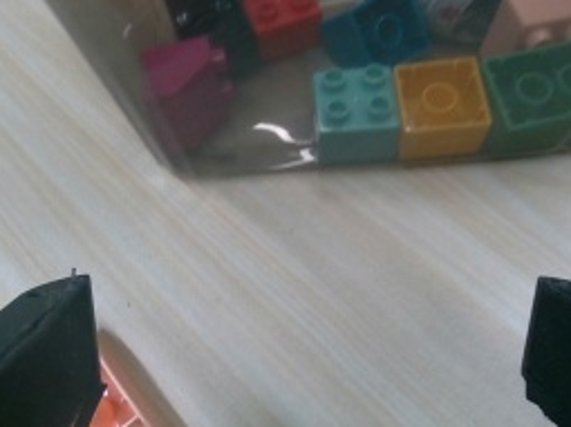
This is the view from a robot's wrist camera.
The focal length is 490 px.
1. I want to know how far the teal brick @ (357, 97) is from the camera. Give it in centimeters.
19.1
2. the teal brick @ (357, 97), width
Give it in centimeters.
3.2
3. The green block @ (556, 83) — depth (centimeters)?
16.7
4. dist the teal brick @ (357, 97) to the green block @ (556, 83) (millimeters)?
69
